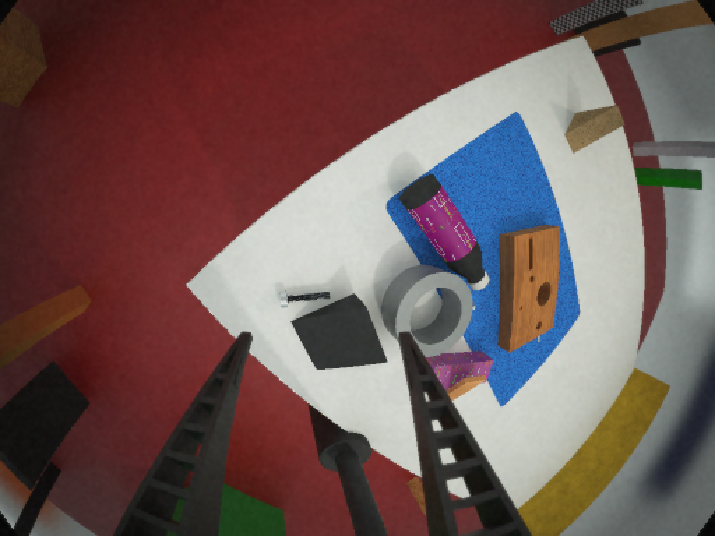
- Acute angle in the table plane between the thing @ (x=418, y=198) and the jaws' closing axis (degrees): 49°
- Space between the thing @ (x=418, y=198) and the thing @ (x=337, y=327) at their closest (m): 0.112 meters
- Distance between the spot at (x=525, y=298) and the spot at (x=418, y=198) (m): 0.264 meters
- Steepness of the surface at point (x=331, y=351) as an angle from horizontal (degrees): 30°
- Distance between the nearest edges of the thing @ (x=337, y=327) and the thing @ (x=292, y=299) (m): 0.010 meters
